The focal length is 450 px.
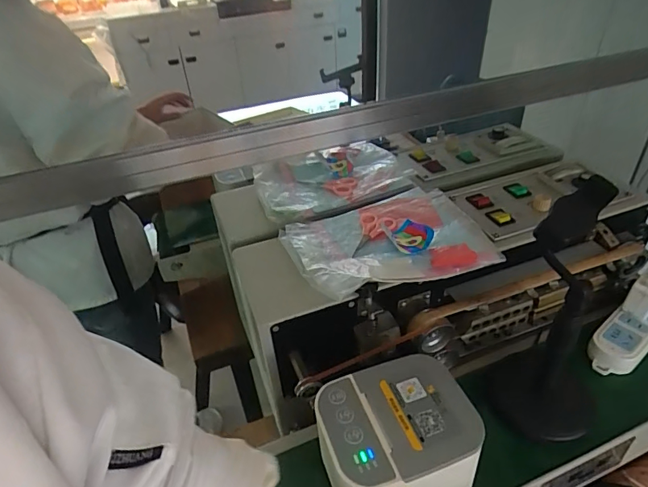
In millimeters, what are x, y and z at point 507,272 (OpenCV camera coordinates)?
(226, 36, 551)

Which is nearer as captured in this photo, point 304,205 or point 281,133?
point 281,133

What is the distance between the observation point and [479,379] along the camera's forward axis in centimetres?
55.1

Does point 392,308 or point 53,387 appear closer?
point 53,387

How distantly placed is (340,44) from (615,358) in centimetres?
204.3

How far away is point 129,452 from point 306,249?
13.11 inches

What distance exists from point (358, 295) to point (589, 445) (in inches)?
11.12

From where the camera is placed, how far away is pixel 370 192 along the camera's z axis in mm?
621

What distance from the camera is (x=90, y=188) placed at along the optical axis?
17.55 inches

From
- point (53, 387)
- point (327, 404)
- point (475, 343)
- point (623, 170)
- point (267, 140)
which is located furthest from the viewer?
point (623, 170)

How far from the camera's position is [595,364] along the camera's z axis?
537 millimetres

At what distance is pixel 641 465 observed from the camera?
570 millimetres

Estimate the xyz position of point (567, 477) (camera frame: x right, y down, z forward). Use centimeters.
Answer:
(25.7, 24.6, 47.2)

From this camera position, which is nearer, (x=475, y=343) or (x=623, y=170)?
(x=475, y=343)

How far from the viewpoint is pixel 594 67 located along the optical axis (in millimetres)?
576

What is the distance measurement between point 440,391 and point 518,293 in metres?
0.18

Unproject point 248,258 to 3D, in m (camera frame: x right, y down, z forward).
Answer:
(-0.096, 0.018, 0.566)

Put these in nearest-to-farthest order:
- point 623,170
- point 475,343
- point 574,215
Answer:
1. point 574,215
2. point 475,343
3. point 623,170

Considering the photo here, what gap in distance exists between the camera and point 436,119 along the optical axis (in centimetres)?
55.4

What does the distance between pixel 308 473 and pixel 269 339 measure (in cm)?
15.1

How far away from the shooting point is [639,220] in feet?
1.94

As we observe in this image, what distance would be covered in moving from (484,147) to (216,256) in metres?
0.48

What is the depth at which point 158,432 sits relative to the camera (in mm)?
232
